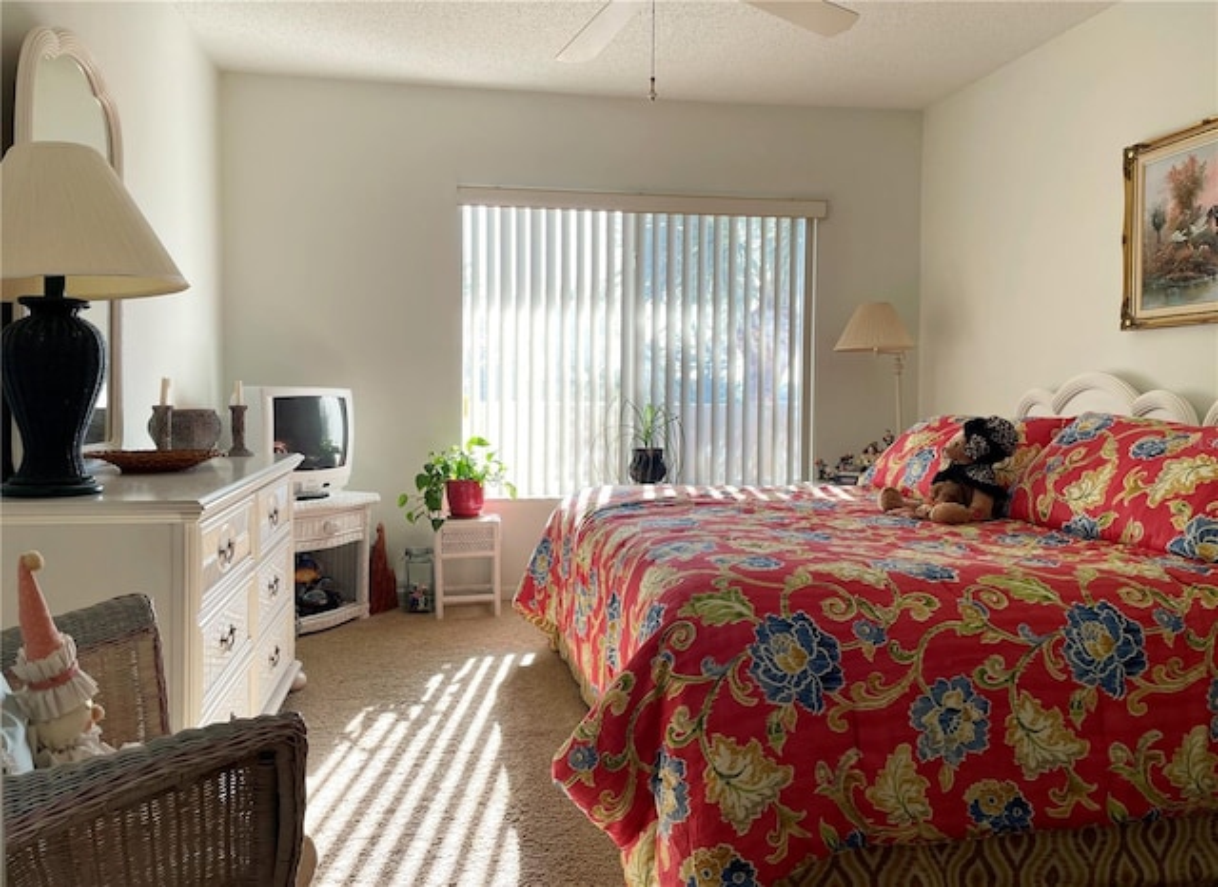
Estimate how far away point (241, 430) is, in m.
3.518
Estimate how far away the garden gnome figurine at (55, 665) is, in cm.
124.5
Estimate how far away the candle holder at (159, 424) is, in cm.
282.0
